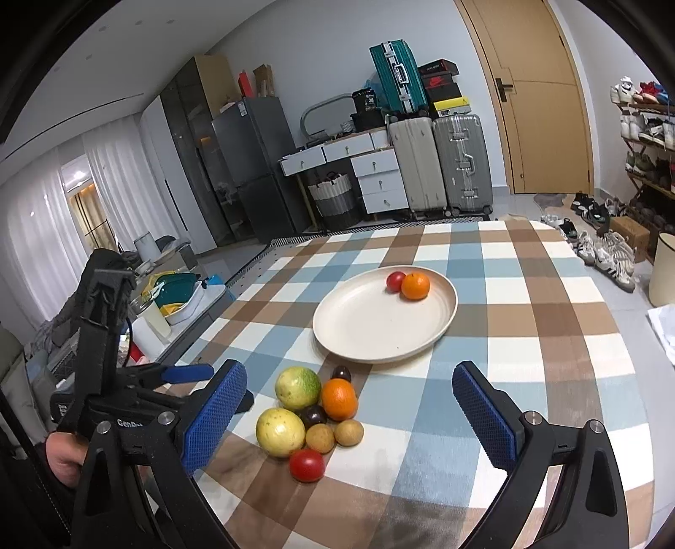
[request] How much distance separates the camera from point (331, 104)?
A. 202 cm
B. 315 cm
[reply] A. 202 cm
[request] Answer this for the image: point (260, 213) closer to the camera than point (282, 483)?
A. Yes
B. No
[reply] B. No
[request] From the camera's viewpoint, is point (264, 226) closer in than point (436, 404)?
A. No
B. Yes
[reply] A. No
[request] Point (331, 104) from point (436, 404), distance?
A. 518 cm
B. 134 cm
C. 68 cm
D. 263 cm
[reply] D. 263 cm
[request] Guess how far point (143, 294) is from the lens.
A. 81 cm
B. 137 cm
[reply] A. 81 cm
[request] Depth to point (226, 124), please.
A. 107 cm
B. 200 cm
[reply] B. 200 cm
